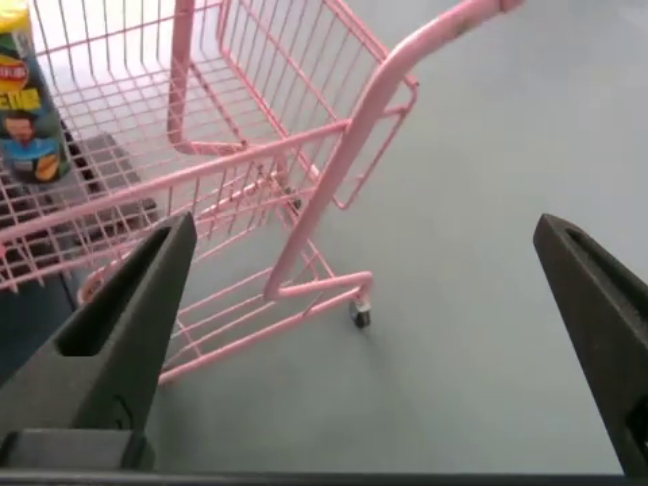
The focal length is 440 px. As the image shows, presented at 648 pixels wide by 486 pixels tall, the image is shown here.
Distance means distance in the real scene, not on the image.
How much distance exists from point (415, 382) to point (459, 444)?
0.557 feet

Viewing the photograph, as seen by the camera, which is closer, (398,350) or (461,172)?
(398,350)

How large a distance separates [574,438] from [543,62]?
1.435 meters

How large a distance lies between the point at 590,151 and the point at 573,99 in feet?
0.865

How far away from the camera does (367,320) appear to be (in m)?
1.131

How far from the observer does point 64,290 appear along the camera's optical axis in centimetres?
94.8

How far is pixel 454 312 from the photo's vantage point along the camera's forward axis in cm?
120.2

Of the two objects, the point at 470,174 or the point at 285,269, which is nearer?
the point at 285,269

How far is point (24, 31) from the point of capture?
1.268 feet

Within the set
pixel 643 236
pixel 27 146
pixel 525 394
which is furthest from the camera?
pixel 643 236

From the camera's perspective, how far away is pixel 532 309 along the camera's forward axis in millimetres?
1243

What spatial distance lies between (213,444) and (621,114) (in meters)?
1.856

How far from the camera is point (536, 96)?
1688 mm

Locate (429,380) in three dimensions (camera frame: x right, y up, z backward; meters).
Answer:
(0.265, -0.343, -1.103)

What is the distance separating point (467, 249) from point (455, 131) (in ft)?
1.514

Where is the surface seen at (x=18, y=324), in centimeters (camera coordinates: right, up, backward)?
(-61.7, -16.6, -90.3)

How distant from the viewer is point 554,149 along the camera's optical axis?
61.81 inches

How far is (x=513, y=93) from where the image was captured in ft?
5.493

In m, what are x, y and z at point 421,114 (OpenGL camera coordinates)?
(0.342, 0.449, -1.547)

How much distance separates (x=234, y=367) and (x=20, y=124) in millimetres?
732

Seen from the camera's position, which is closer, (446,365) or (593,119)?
(446,365)

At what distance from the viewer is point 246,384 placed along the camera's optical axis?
1035 mm

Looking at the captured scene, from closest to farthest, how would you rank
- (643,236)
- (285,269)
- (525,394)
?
(285,269)
(525,394)
(643,236)
